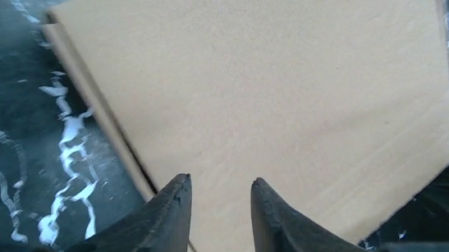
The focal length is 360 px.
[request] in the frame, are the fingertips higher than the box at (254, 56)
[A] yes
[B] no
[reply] B
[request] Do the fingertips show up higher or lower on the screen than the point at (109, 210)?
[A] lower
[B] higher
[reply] B
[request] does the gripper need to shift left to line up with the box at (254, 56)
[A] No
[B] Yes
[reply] A
